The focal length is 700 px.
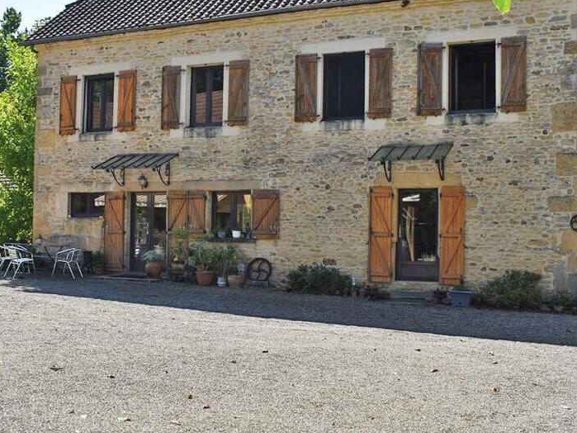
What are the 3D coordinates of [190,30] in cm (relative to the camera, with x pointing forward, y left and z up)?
(1492, 209, 394)

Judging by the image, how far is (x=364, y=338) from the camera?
850 centimetres

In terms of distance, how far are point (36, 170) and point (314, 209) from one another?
6936 millimetres

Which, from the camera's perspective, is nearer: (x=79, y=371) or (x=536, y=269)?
(x=79, y=371)

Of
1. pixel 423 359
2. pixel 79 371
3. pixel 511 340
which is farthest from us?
pixel 511 340

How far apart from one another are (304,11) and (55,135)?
6453mm

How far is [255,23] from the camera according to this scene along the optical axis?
14363 millimetres

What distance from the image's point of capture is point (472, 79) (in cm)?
1317

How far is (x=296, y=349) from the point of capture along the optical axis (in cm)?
743

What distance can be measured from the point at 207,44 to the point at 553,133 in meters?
7.07

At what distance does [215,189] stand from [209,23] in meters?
3.45

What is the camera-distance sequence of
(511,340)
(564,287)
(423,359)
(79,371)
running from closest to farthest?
(79,371) < (423,359) < (511,340) < (564,287)

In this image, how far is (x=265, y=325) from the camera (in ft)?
30.6

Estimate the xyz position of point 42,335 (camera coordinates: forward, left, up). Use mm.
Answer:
(7856, 2803, -1350)

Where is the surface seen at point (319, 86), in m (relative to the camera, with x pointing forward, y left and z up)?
(13.83, -0.59, 2.54)

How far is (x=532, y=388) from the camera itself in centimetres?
599

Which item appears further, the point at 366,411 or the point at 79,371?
the point at 79,371

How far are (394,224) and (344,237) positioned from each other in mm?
975

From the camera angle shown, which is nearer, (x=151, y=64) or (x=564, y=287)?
(x=564, y=287)

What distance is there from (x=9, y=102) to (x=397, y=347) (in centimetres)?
1369

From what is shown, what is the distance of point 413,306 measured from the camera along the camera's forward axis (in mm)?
12035

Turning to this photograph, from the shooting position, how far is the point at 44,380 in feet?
18.5

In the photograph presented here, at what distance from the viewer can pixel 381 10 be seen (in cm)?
1347
